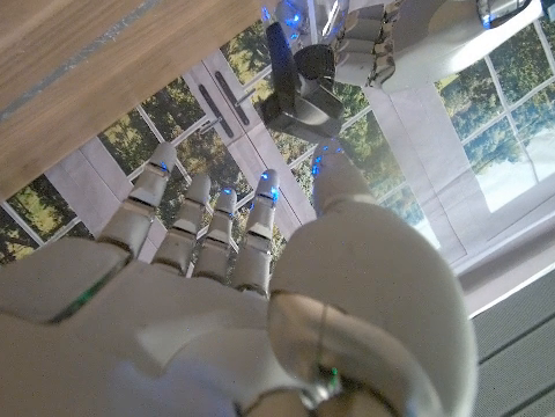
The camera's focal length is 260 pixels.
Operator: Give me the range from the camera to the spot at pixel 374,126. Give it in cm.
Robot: 64.9 cm
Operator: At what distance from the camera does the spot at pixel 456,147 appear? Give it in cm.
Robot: 69.1 cm
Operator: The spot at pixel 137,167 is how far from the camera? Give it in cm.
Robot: 56.9 cm
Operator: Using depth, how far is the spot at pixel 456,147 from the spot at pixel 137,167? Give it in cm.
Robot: 76.8 cm
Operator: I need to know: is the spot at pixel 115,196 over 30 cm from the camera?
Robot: yes
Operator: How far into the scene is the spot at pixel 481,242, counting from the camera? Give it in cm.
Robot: 74.5 cm
